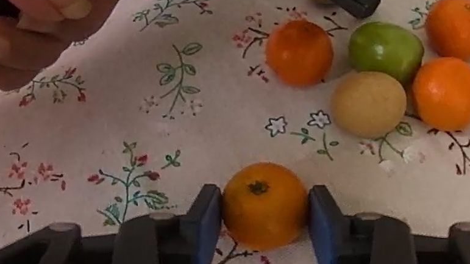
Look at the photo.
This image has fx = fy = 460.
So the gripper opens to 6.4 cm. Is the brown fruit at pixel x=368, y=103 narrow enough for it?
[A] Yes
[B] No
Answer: A
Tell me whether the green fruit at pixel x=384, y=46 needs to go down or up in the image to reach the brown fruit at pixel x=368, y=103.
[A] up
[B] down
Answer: B
